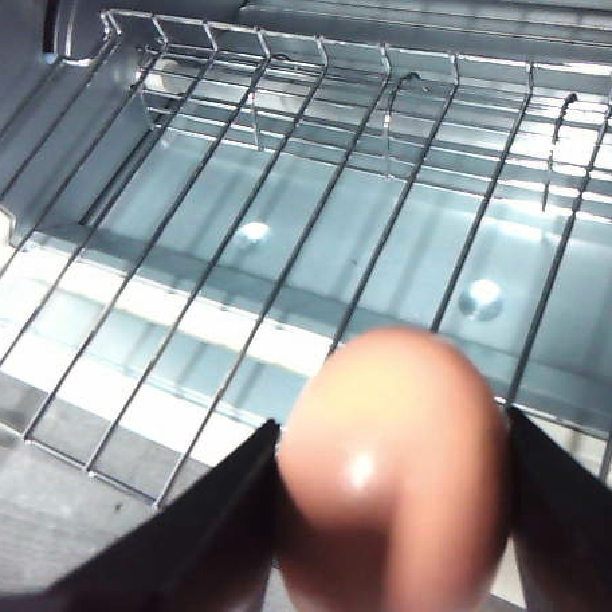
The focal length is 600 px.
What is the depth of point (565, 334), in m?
0.216
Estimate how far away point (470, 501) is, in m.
0.091
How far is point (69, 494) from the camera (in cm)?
23.4
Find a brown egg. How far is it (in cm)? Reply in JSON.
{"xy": [392, 456], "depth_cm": 9.1}
